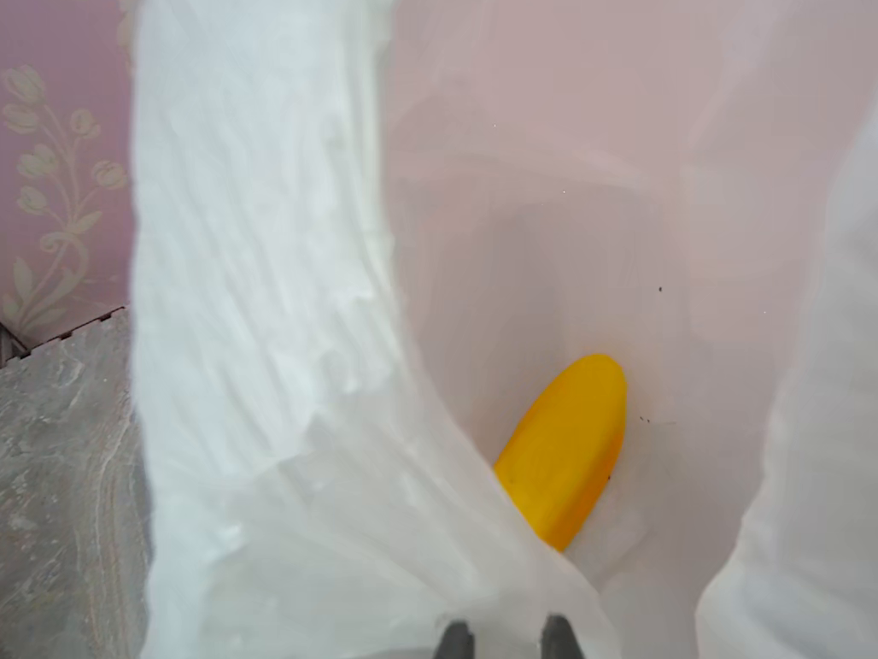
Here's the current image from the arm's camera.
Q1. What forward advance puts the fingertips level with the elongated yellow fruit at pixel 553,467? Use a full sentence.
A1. Moving straight along its axis, the tool tip reaches the level of the elongated yellow fruit at pixel 553,467 after 16.8 cm.

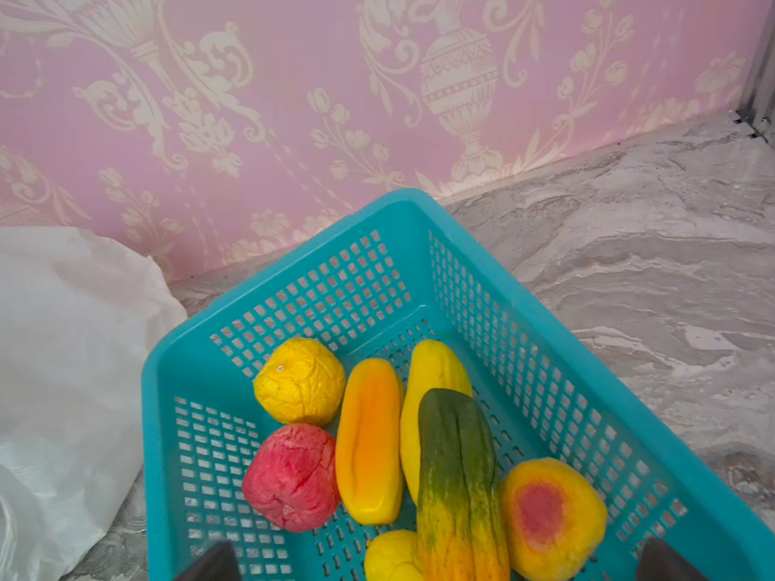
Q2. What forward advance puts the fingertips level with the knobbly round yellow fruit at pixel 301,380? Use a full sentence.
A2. Moving straight along its axis, the tool tip reaches the level of the knobbly round yellow fruit at pixel 301,380 after 22.4 cm.

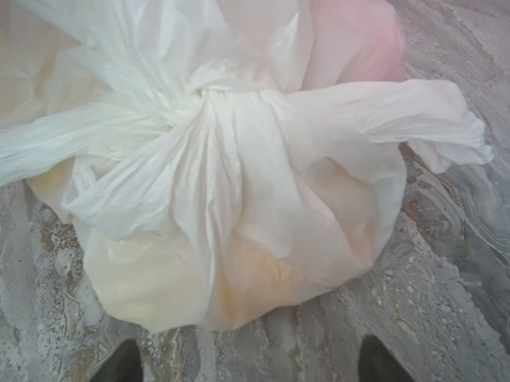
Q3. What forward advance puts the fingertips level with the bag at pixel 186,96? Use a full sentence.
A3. Moving straight along its axis, the tool tip reaches the level of the bag at pixel 186,96 after 6.8 cm.

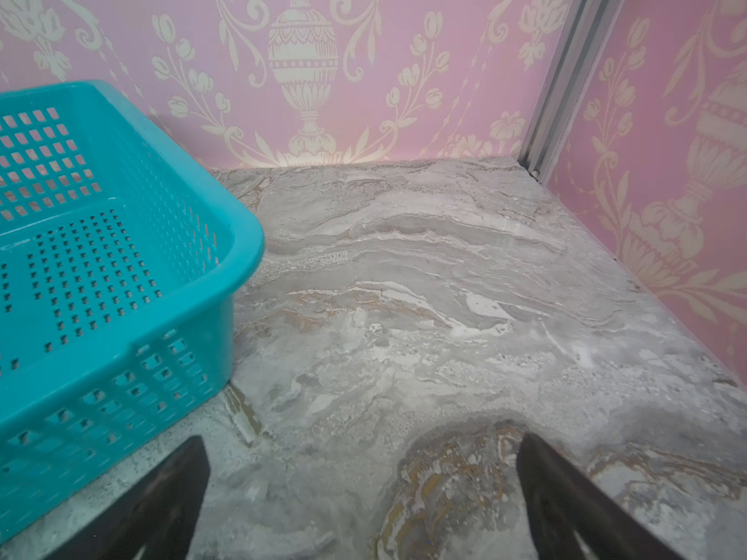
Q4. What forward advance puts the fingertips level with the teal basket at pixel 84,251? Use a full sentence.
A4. Moving straight along its axis, the tool tip reaches the level of the teal basket at pixel 84,251 after 21.1 cm.

